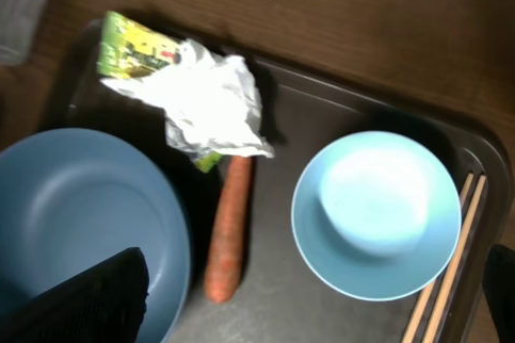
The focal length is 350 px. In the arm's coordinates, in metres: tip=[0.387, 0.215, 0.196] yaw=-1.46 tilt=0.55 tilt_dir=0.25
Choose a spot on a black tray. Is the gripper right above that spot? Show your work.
Black tray: at (285, 309)
Spot straight below the gripper: (328, 220)
Offset right in the picture: about -0.038 m
Offset up in the picture: about -0.077 m
Picture right, in the arm's axes = (cos(yaw), sin(yaw)) = (cos(-1.46), sin(-1.46)) = (0.111, -0.994)
Picture up, in the arm's axes = (-sin(yaw), cos(yaw)) = (0.994, 0.111)
Move = offset right * picture right + offset up * picture up = -0.038 * (0.111, -0.994) + (-0.077) * (0.994, 0.111) = (-0.081, 0.029) m
Target = tip + move = (0.387, 0.215) + (-0.081, 0.029) = (0.306, 0.244) m
Distance to move = sqrt((-0.081)^2 + 0.029^2) = 0.086 m
Lined up (within 0.02 m)? 0.086 >= 0.02, so no
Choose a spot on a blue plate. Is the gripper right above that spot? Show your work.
Blue plate: at (377, 216)
Spot straight below the gripper: (328, 220)
Offset right in the picture: about 0.041 m
Offset up in the picture: about 0.003 m
Picture right, in the arm's axes = (cos(yaw), sin(yaw)) = (cos(-1.46), sin(-1.46)) = (0.111, -0.994)
Picture up, in the arm's axes = (-sin(yaw), cos(yaw)) = (0.994, 0.111)
Move = offset right * picture right + offset up * picture up = 0.041 * (0.111, -0.994) + 0.003 * (0.994, 0.111) = (0.008, -0.040) m
Target = tip + move = (0.387, 0.215) + (0.008, -0.040) = (0.395, 0.175) m
Distance to move = sqrt(0.008^2 + (-0.040)^2) = 0.041 m
Lined up (within 0.02 m)? 0.041 >= 0.02, so no
